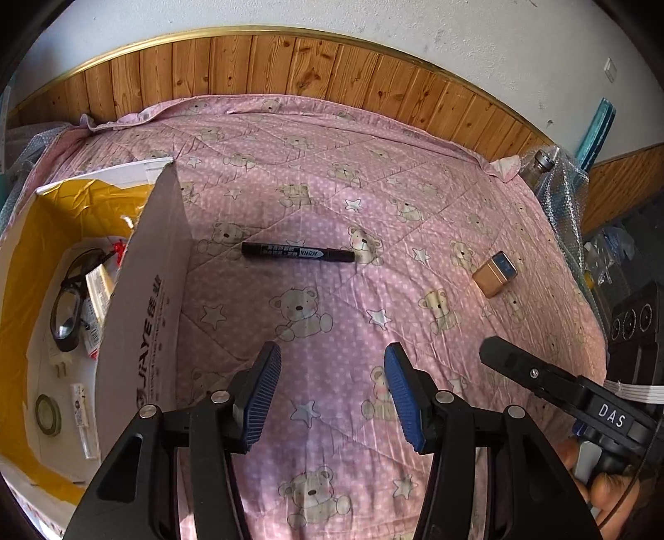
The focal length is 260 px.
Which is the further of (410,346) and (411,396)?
(410,346)

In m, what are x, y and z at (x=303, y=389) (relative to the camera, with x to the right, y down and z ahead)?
(-0.026, 0.099, 0.220)

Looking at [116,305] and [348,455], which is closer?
[116,305]

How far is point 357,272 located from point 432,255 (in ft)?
0.414

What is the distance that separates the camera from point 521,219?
524 mm

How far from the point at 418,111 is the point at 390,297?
0.519 meters

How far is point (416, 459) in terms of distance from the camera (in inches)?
7.83

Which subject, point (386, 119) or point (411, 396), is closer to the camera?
point (411, 396)

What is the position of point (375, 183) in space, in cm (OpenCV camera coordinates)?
(7.7, -17.1, 41.9)

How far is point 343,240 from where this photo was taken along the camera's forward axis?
329mm

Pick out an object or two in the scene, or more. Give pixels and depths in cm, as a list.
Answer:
- quilt (332,175): 40.6 cm
- marker (298,252): 29.0 cm

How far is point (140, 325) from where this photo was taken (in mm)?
134

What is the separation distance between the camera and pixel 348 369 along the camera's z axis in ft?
0.787

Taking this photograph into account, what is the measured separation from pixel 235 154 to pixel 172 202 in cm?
24.5

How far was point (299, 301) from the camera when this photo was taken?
0.881 feet

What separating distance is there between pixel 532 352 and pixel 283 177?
0.484 meters

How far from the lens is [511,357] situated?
0.382 ft

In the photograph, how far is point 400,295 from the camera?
0.302m
